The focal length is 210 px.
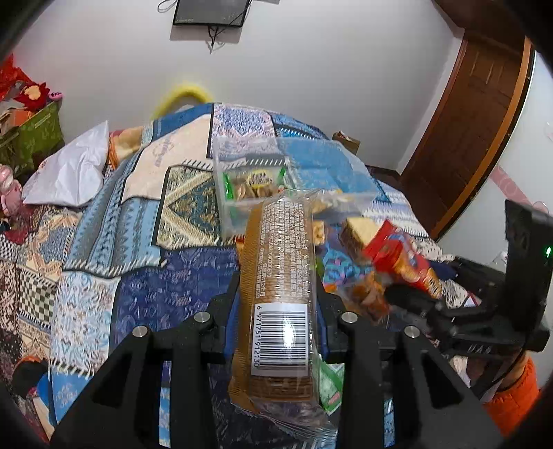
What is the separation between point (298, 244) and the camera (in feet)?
0.34

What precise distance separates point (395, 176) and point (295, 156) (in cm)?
208.7

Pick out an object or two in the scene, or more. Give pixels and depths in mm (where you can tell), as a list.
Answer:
- clear bin (249, 193)
- patterned quilt (138, 276): 221 mm

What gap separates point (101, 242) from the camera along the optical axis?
25.2 cm

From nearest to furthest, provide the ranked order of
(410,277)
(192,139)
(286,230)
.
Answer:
1. (286,230)
2. (410,277)
3. (192,139)

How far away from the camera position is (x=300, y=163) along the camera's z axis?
0.44 metres

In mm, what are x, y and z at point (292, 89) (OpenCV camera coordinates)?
(105, -888, 1218)

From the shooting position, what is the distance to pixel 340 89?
4.170 ft

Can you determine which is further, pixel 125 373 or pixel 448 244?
pixel 448 244

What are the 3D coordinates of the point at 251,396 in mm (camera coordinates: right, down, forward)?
(-11, 74, 67)

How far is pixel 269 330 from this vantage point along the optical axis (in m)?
0.08

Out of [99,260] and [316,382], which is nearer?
[316,382]

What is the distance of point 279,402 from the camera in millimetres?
65

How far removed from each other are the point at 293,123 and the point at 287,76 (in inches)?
32.93

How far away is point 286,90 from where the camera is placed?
1214mm

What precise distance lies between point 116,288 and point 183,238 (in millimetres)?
123

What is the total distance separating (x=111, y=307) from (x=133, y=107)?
1.34 metres

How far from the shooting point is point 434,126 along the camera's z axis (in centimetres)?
148.9
